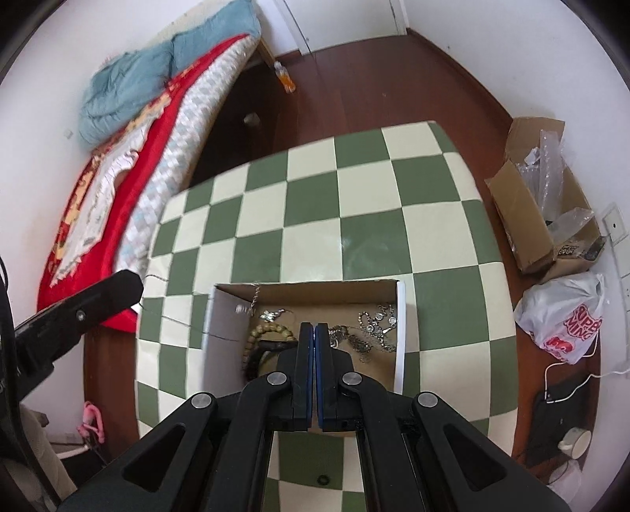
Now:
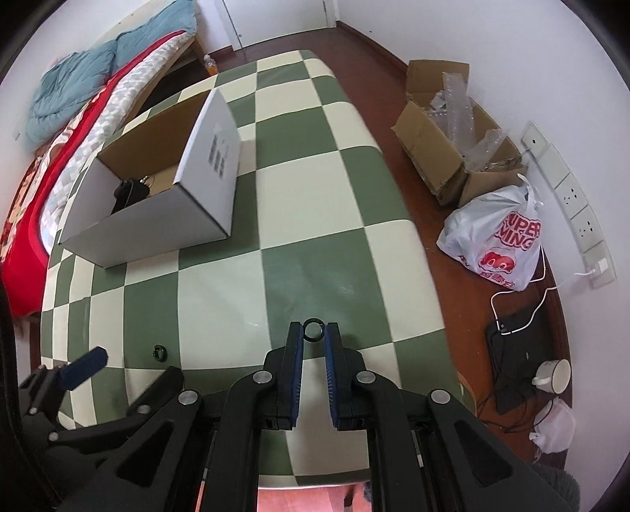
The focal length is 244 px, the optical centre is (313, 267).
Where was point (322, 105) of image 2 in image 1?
[478, 264]
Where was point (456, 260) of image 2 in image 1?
[526, 333]
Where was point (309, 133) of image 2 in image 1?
[467, 311]
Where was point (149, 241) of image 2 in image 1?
hidden
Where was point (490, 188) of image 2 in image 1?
[569, 272]
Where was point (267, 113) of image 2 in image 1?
[424, 261]
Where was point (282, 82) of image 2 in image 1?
[429, 198]
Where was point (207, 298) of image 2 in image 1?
hidden
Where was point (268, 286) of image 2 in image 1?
hidden
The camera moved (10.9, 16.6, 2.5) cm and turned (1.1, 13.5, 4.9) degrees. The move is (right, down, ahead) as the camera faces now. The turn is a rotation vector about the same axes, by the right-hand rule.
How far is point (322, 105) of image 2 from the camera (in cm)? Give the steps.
Match in image 1: (478, 264)
Lens distortion: too large to triangulate
Depth by eye ≈ 22.3 cm
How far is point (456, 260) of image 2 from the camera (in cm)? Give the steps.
Match in image 1: (526, 333)
Lens distortion: too large to triangulate
Depth by eye ≈ 57.8 cm
